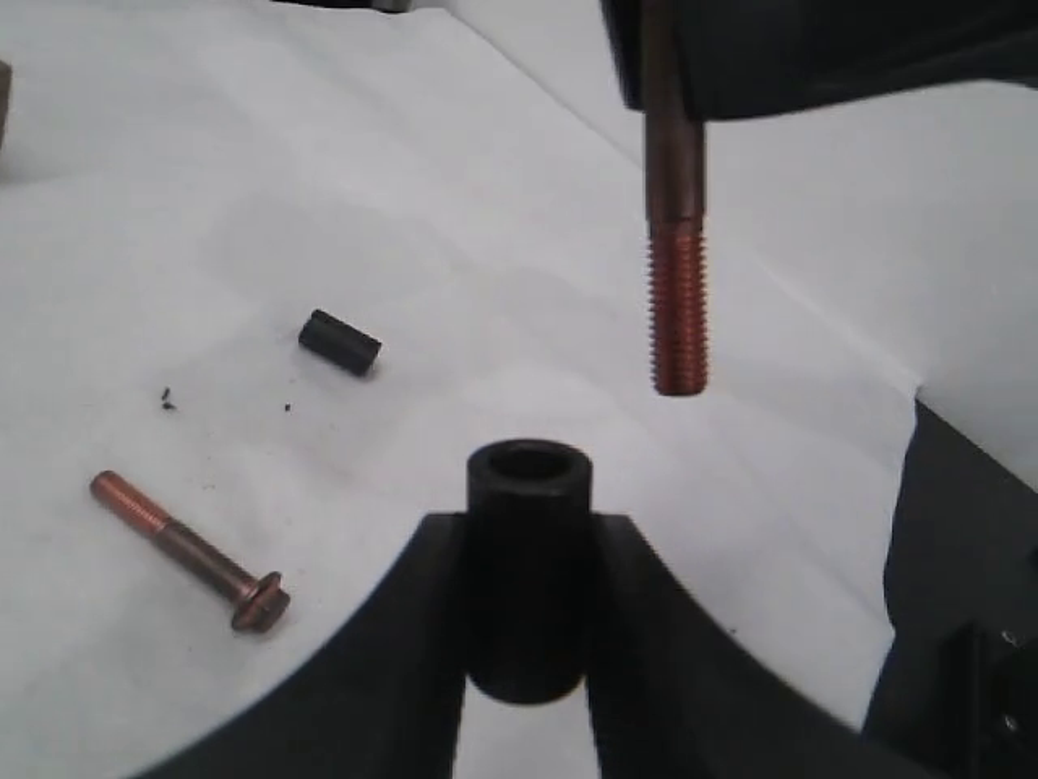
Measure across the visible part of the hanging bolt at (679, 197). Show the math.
Actual size ~ 1.1 cm
Opposite edges: (646, 199), (704, 197)
Size in the image = sqrt((704 - 646)**2 + (199 - 197)**2) = 58 px
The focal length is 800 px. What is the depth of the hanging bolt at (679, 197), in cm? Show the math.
Distance from the camera = focal length * actual size / size in the image = 800 * 1.1 / 58 = 15.2 cm
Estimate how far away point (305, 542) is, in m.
0.279
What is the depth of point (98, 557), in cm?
24.0
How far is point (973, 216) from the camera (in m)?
0.583
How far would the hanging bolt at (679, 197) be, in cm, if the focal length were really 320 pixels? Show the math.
Distance from the camera = focal length * actual size / size in the image = 320 * 1.1 / 58 = 6.1 cm
